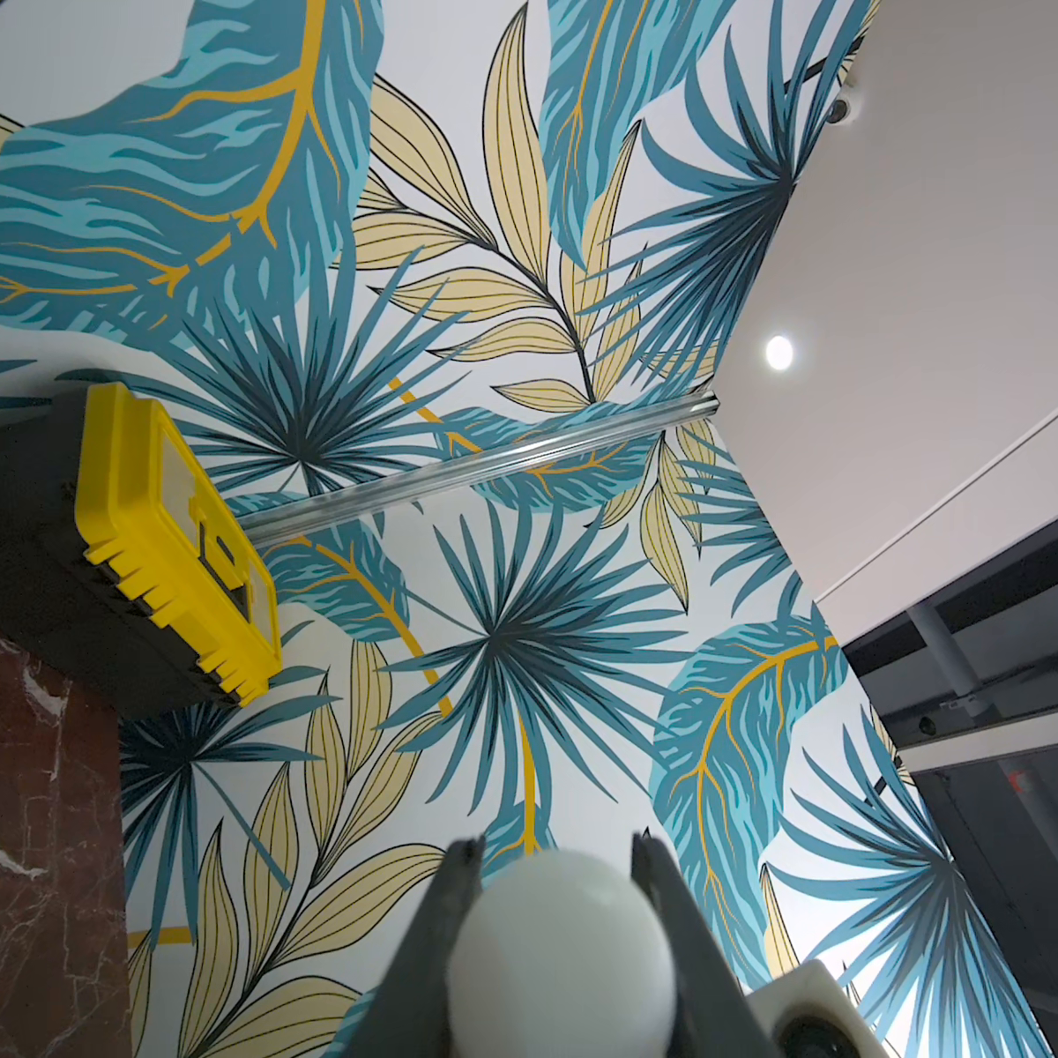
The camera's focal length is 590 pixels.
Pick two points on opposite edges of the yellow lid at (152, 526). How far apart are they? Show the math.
Real size: about 35.4 cm
Edges: (84, 419), (260, 694)
Size in pixels = sqrt((260 - 84)^2 + (694 - 419)^2) = 326 px
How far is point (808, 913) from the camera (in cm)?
73.3
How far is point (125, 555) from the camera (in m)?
0.503
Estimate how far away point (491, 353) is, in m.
0.775
